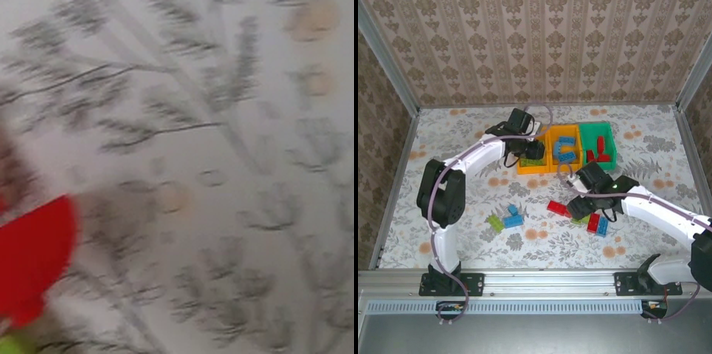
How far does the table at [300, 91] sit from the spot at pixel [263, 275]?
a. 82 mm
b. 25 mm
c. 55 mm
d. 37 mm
c
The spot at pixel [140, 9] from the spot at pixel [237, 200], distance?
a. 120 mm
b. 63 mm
b
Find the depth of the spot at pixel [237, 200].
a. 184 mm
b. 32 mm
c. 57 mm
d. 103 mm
a
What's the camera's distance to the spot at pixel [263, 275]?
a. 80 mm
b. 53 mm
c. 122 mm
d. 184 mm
d
